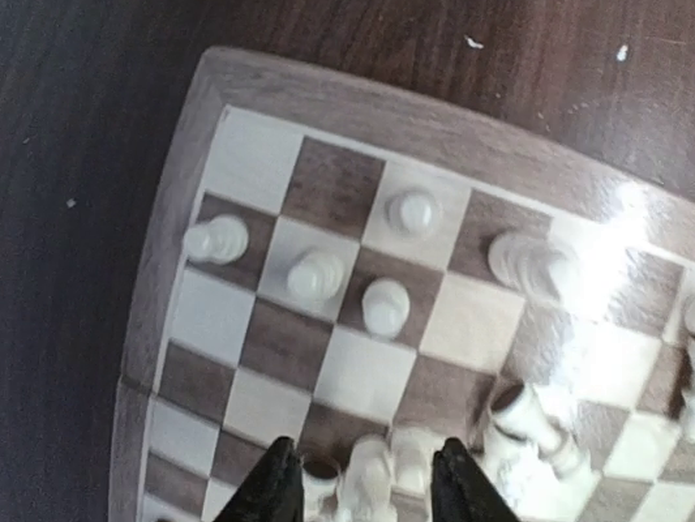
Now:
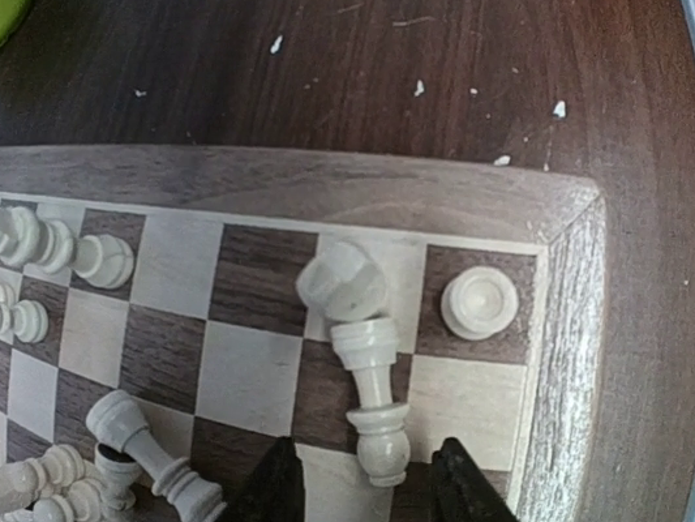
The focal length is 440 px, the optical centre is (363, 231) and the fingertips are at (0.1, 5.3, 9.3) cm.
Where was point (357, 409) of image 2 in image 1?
[693, 394]
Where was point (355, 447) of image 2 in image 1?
[677, 415]
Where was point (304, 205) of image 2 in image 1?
[681, 244]
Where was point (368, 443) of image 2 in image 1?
[691, 415]
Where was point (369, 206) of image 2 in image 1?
out of view
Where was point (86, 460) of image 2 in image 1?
[438, 436]
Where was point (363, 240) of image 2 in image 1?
out of view
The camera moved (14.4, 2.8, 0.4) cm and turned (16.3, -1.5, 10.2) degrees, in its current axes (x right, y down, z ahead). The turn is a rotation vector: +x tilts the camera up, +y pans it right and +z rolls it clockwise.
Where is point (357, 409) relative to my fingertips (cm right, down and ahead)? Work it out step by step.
Match in image 1: (693, 394)
Lens distortion: too large to triangulate
Depth ~ 10.3 cm
Right of the camera ~ -0.1 cm
Down from the camera ~ 4.4 cm
From the fingertips = (right, down, depth) - fingertips = (-0.1, 4.4, 10.3) - (0.1, 5.3, 9.3) = (-0.2, -0.9, 1.0) cm
Would the fingertips close on that exact spot? maybe
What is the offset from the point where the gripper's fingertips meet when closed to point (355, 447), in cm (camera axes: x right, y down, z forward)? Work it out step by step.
Match in image 1: (677, 415)
Lens distortion: too large to triangulate
Depth ~ 10.9 cm
Right of the camera ~ -0.2 cm
Down from the camera ~ 5.8 cm
From the fingertips = (right, down, depth) - fingertips = (-0.2, 5.8, 10.9) - (0.1, 5.3, 9.3) = (-0.3, 0.5, 1.6) cm
Would the fingertips close on that exact spot? maybe
